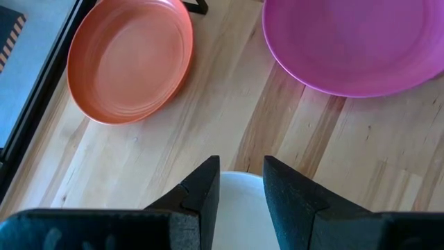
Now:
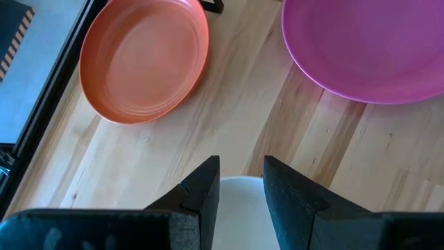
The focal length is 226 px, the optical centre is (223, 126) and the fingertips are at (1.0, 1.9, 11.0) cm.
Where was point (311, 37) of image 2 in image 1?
[292, 36]
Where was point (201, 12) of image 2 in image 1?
[185, 13]
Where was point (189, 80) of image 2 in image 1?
[175, 80]
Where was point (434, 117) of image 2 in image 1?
[409, 109]
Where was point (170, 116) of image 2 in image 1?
[158, 115]
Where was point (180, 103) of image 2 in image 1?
[165, 102]
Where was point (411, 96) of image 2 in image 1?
[386, 89]
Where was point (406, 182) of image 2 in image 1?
[384, 174]
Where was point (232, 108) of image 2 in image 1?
[218, 106]
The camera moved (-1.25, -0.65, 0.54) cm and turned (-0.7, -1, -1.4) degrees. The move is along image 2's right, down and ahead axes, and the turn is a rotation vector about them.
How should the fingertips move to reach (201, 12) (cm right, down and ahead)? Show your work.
Match in image 1: (185, 13)
Lens distortion: small
With the camera's turn undone = (185, 13) rotated by (0.7, 1, 1.4) degrees = (192, 9)
Shift in x = 192 − 201 = -9 px, too small to triangulate
Depth ≈ 27.3 cm
Right of the camera = (x − centre x) × depth ÷ focal length = (201 − 223) × 27.3 ÷ 226 = -2.7 cm
Down from the camera = (y − centre y) × depth ÷ focal length = (12 − 126) × 27.3 ÷ 226 = -13.8 cm
Offset = (right, down, depth) − fingertips = (-2.7, -13.8, 27.3) − (1.0, 1.9, 11.0) = (-3.7, -15.7, 16.3) cm
If I closed now, would that point be between the fingertips? no
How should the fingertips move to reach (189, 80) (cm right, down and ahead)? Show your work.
Match in image 1: (175, 80)
Lens distortion: small
With the camera's turn undone = (175, 80) rotated by (0.7, 1, 1.4) degrees = (180, 76)
Shift in x = 180 − 189 = -9 px, too small to triangulate
Depth ≈ 28.3 cm
Right of the camera = (x − centre x) × depth ÷ focal length = (189 − 223) × 28.3 ÷ 226 = -4.3 cm
Down from the camera = (y − centre y) × depth ÷ focal length = (80 − 126) × 28.3 ÷ 226 = -5.8 cm
Offset = (right, down, depth) − fingertips = (-4.3, -5.8, 28.3) − (1.0, 1.9, 11.0) = (-5.3, -7.7, 17.3) cm
If I closed now, would that point be between the fingertips? no
